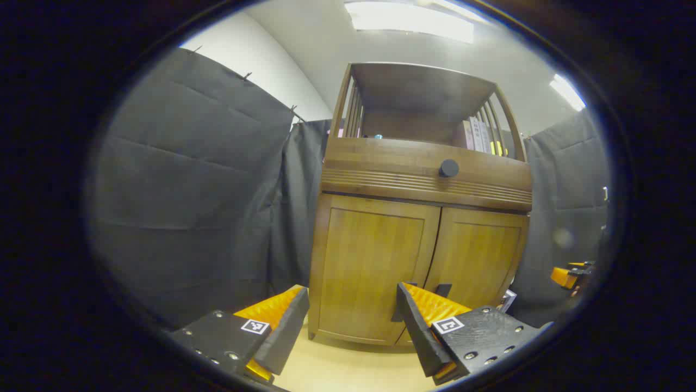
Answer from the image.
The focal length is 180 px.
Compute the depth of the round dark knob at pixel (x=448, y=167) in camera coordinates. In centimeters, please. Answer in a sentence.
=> The distance from the camera to the round dark knob at pixel (x=448, y=167) is 33.0 cm.
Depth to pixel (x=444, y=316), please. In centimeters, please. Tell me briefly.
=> The camera is separated from pixel (x=444, y=316) by 6.6 cm.
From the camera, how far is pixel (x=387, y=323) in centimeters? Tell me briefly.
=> The depth of pixel (x=387, y=323) is 35.4 cm.
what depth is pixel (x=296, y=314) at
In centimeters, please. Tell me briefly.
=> Along the camera's viewing axis, pixel (x=296, y=314) is 9.1 cm out.
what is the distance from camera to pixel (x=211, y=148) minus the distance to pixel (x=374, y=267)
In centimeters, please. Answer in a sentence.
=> Along the viewing axis, pixel (x=211, y=148) lies beyond pixel (x=374, y=267) by 34.8 cm.
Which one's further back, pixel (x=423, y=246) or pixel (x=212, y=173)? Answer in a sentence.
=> Of pixel (x=423, y=246) and pixel (x=212, y=173), the one farther from the camera is pixel (x=212, y=173).
